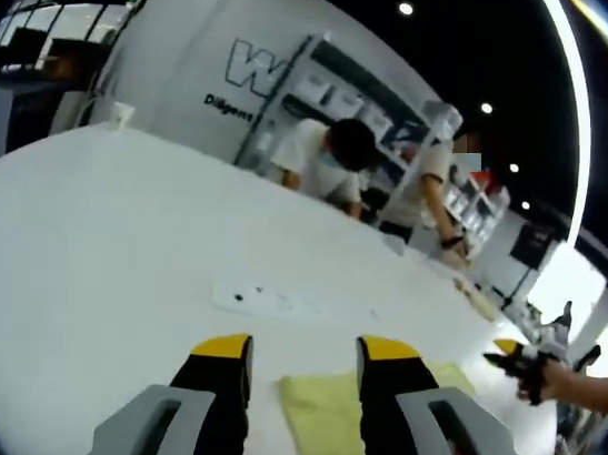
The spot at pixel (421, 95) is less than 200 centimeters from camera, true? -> No
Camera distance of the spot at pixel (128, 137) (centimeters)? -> 49.7
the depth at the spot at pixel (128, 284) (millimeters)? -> 174
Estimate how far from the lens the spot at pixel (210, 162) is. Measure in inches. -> 25.8
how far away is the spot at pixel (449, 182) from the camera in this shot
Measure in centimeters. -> 128.3
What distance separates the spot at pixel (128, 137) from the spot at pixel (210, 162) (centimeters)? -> 27.4
